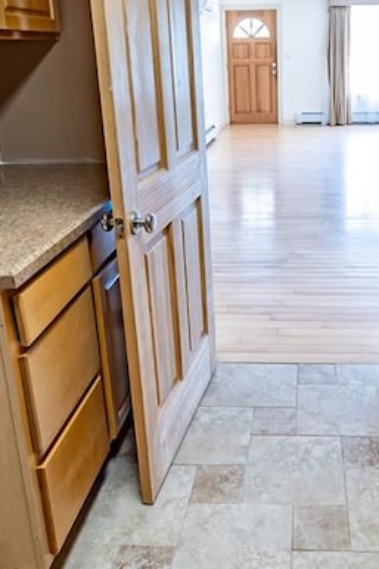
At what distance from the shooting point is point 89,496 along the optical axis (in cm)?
192

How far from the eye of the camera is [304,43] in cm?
891

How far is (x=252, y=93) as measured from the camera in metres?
9.47

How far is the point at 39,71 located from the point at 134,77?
2.74 feet

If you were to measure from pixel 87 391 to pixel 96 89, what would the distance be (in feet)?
3.74

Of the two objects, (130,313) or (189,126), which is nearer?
(130,313)

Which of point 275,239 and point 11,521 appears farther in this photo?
point 275,239

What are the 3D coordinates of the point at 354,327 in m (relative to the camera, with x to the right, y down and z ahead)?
(0.85, 0.21, 2.75)

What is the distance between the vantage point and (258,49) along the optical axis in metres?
9.20

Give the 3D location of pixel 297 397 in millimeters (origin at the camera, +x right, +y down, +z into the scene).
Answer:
(454, 443, 2289)

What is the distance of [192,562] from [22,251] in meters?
0.97

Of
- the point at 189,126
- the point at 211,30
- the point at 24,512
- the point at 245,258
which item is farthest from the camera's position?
the point at 211,30

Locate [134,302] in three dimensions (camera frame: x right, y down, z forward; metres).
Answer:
(-0.13, 0.04, 1.61)

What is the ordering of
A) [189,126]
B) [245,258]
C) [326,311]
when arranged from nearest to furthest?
[189,126] < [326,311] < [245,258]

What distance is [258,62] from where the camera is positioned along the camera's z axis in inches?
365

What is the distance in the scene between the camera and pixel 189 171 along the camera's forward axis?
6.59ft

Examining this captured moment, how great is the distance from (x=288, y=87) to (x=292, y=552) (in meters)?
8.84

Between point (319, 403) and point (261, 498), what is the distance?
1.73 ft

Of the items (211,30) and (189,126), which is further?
(211,30)

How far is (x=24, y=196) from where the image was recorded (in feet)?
6.02

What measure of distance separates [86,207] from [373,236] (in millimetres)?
2767

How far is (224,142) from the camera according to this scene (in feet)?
26.2

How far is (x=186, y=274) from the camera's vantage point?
6.82ft
